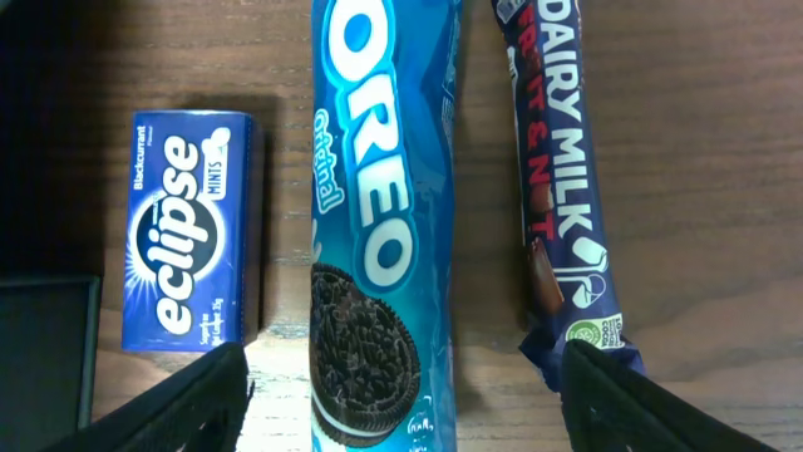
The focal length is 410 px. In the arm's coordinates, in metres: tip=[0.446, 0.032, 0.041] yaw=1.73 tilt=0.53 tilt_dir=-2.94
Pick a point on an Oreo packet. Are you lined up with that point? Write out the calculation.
Oreo packet: at (382, 188)
Spot straight below the gripper: (397, 364)
Gap right in the image ≈ -0.004 m
Gap up in the image ≈ 0.046 m
Image right, in the arm's axes = (cos(yaw), sin(yaw)) = (cos(1.73), sin(1.73)) = (-0.159, 0.987)
Image up, in the arm's axes = (-sin(yaw), cos(yaw)) = (-0.987, -0.159)
Move = gap right × image right + gap up × image up = -0.004 × (-0.159, 0.987) + 0.046 × (-0.987, -0.159) = (-0.045, -0.011) m
New position = tip + move = (0.446, 0.032) + (-0.045, -0.011) = (0.401, 0.021) m
Length of the move = √((-0.045)² + (-0.011)²) = 0.046 m
Lined up (within 0.02 m)? 0.046 ≥ 0.02, so no
